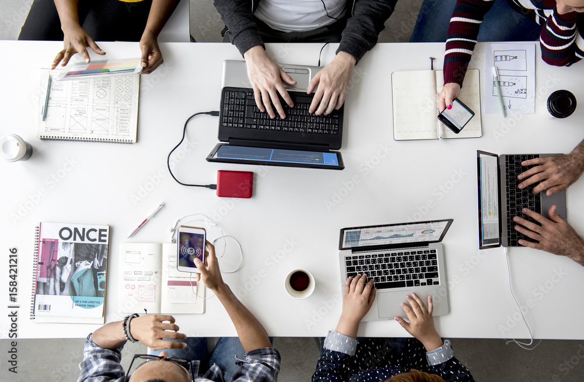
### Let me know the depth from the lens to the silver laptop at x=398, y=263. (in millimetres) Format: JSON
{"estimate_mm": 1213}

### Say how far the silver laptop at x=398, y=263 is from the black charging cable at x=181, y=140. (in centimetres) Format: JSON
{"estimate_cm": 76.3}

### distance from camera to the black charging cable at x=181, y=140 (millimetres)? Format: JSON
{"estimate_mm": 1241}

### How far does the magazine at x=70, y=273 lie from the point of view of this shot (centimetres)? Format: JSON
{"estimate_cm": 119.8}

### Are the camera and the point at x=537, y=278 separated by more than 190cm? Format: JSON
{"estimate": false}

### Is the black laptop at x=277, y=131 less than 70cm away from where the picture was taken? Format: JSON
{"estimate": false}

